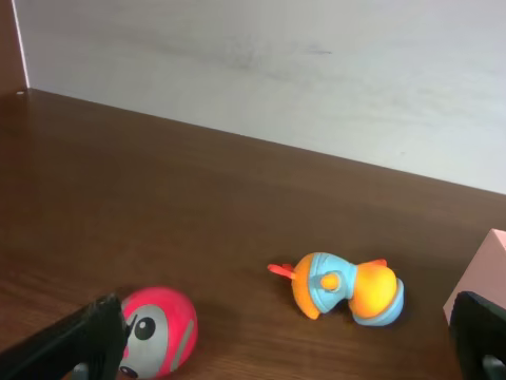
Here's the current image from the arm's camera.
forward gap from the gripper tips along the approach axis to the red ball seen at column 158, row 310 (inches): 3.6
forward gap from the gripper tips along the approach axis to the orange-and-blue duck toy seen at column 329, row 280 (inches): 5.9
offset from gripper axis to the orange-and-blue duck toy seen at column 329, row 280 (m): 0.031 to the right, 0.118 down
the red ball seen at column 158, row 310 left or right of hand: left
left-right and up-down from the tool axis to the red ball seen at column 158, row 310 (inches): 3.3 to the left, 3.6 down
